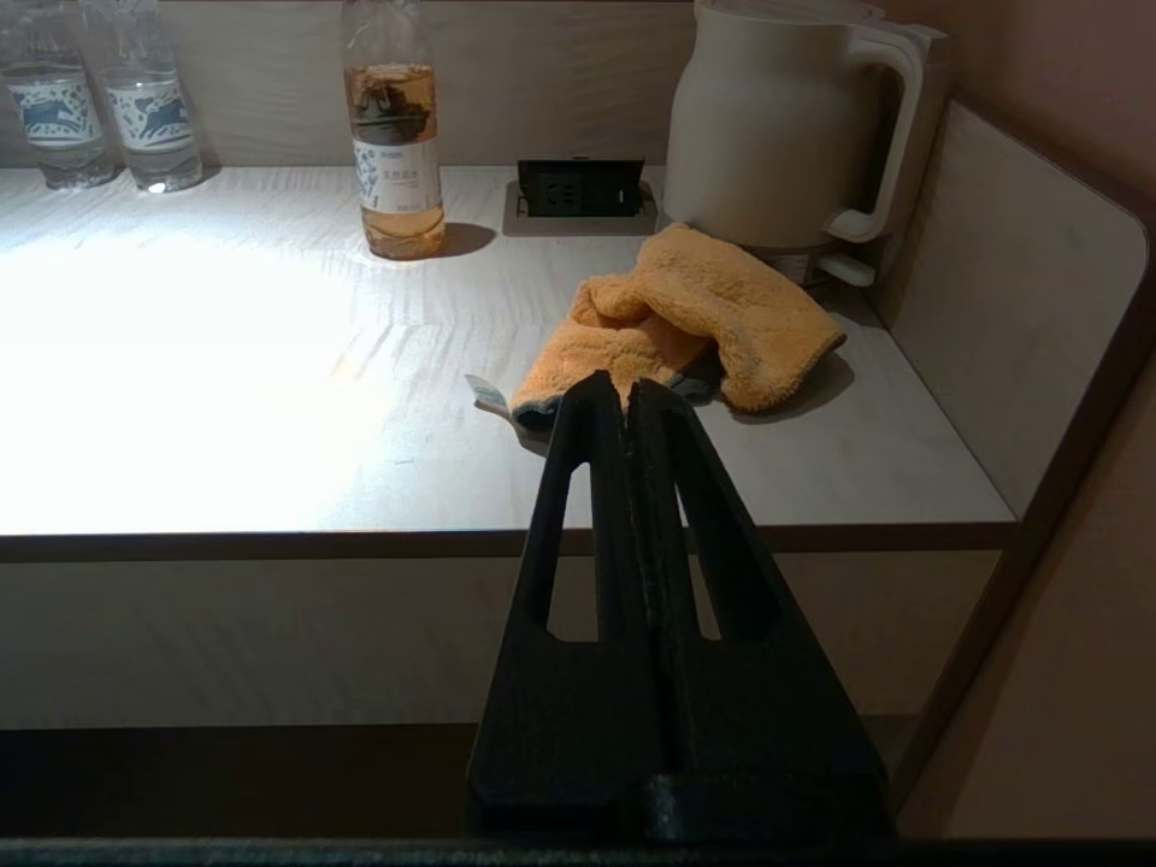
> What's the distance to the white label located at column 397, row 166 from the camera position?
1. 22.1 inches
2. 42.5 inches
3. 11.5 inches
1. 22.1 inches
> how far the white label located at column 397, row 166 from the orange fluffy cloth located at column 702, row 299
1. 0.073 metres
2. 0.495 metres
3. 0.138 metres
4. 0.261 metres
4. 0.261 metres
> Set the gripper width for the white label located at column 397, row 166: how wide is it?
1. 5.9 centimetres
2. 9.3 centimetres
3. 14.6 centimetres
1. 5.9 centimetres
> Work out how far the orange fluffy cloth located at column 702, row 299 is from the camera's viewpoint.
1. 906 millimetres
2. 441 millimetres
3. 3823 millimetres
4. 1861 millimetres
2. 441 millimetres
